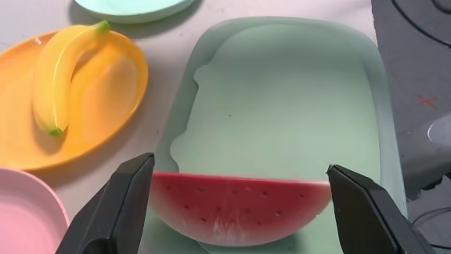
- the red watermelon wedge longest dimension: 97 mm.
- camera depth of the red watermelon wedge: 184 mm.
